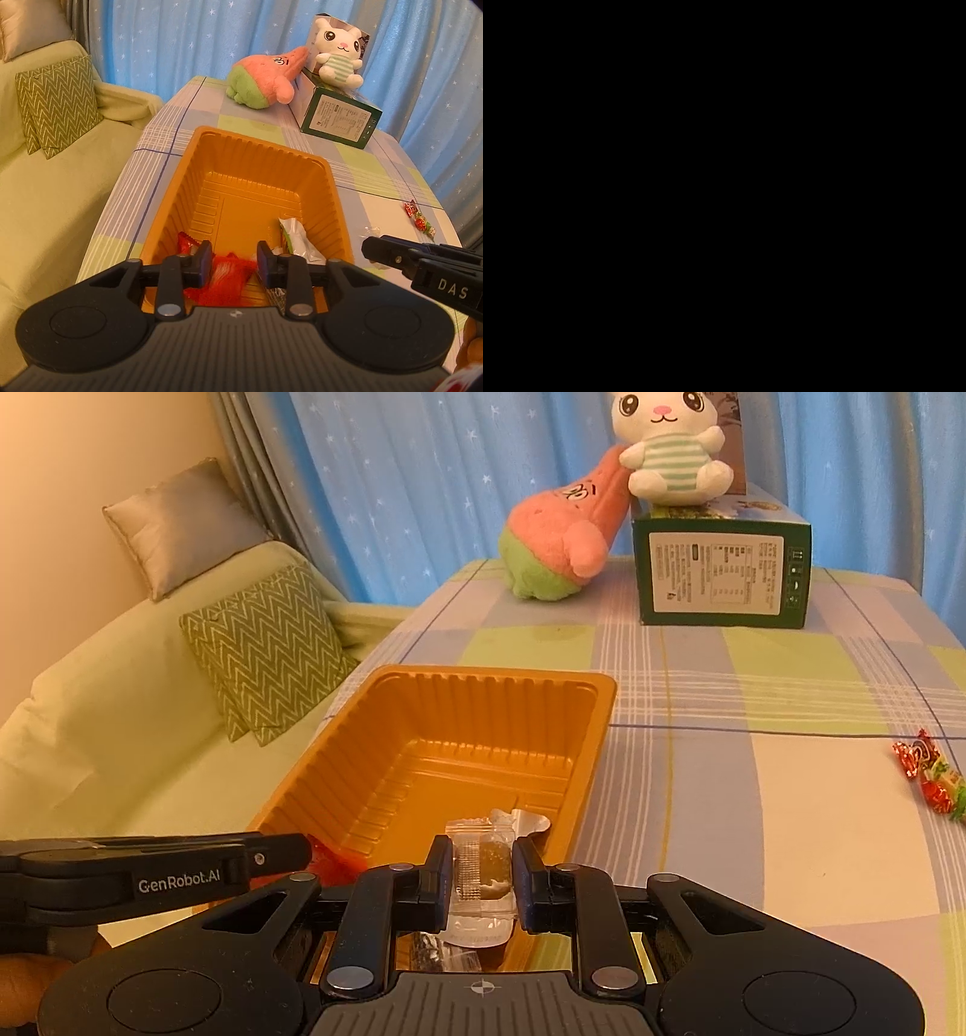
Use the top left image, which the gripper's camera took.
<question>Farther one, the white-green packet located at 294,234 or the orange plastic tray located at 256,157?</question>
<answer>the orange plastic tray</answer>
<question>The small red candy located at 187,242 and the point at 339,28: which of them is farther from the lens?</question>
<answer>the point at 339,28</answer>
<question>Give the depth of the point at 277,96 relative to the camera. Report lengths in inches. Round it.</question>
<answer>19 inches</answer>
